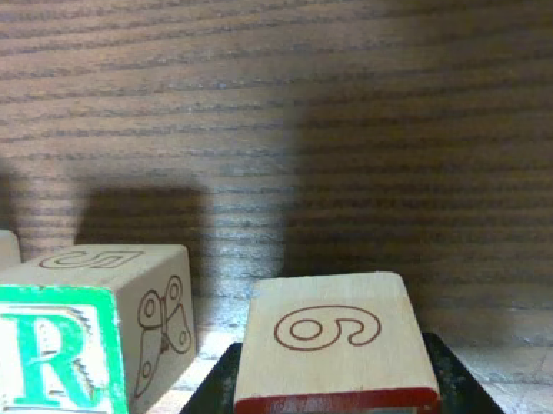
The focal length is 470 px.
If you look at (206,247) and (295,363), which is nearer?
(295,363)

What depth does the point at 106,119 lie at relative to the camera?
11.0cm

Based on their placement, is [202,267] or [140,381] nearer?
[140,381]

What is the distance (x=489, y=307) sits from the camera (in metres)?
0.096

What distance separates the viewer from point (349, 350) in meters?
0.074

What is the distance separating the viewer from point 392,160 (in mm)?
96

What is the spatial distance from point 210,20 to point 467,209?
0.067m

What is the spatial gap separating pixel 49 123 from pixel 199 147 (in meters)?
0.037

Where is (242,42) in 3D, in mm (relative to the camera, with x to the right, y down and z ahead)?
(-7, -35, 100)

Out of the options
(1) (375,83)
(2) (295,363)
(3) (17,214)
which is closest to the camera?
(2) (295,363)

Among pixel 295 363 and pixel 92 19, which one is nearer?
pixel 295 363

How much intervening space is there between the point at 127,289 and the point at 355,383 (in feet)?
0.143

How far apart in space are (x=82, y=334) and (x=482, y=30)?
0.094m

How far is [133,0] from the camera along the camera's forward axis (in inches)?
4.08

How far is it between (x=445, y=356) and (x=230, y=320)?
2.10 inches

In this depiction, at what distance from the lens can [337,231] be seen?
10.1 centimetres

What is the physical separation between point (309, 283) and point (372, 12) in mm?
56

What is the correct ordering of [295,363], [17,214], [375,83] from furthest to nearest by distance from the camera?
[17,214] > [375,83] > [295,363]

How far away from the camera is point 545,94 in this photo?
0.087 m

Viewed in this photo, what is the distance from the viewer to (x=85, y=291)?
3.26 inches

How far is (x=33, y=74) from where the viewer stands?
0.368 feet

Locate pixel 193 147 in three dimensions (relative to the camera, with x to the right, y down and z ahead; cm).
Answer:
(-1.8, -1.3, 10.6)

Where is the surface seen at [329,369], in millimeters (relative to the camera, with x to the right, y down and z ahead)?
(8, 25, 71)
